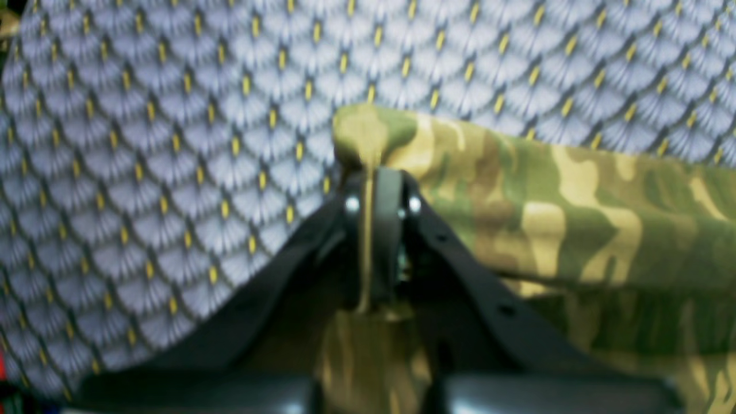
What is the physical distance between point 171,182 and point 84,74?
3.80 inches

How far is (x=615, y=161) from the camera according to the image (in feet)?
0.551

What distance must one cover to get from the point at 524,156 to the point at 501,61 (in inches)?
2.57

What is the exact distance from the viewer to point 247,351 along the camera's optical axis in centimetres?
5.4

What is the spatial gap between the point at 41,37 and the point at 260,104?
0.538 feet

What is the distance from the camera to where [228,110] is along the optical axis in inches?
7.50

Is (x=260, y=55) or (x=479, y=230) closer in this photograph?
(x=479, y=230)

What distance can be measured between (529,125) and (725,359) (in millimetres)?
159

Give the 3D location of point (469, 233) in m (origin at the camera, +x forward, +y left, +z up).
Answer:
(0.155, -0.047, -0.012)

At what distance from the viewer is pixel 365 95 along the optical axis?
0.188 m

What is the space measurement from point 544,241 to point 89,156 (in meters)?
0.268

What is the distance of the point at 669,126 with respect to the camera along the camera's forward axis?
17.8 centimetres

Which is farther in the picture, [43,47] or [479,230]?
[43,47]

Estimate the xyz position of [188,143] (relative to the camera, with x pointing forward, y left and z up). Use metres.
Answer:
(0.190, 0.113, 0.041)

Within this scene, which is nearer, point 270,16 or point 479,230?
point 479,230

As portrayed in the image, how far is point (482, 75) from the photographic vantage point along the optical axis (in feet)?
0.611

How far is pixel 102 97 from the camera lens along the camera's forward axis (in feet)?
0.643

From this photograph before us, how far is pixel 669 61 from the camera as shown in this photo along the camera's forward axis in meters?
0.182

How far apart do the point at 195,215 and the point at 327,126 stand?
0.095 metres

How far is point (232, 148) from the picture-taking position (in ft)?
0.619

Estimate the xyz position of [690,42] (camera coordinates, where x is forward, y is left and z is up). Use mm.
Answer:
(182, -189, 100)
